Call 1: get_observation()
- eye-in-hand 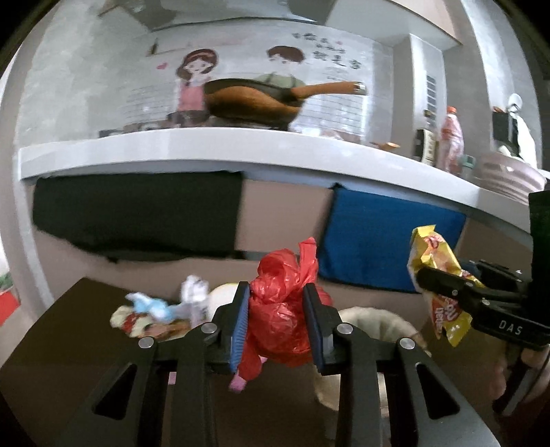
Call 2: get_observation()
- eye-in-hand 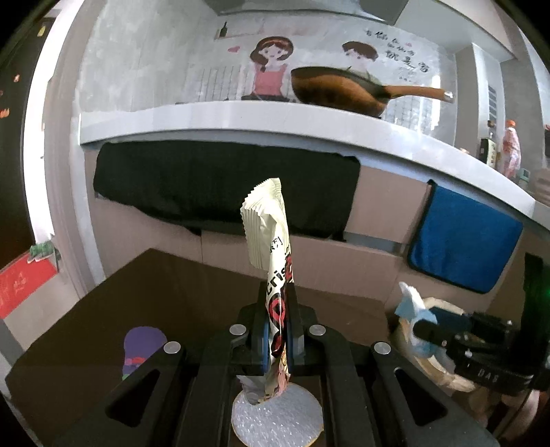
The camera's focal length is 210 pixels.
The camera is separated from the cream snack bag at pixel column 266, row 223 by 10 cm.
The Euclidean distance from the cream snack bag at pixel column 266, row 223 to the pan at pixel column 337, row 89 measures 51 cm.
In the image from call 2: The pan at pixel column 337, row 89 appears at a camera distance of 42 cm.
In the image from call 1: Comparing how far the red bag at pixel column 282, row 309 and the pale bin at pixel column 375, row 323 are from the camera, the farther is the pale bin.
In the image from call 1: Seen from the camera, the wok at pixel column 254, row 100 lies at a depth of 44 cm.
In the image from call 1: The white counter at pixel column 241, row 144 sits 30 cm from the camera.
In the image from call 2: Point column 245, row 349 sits 7 cm from the camera.
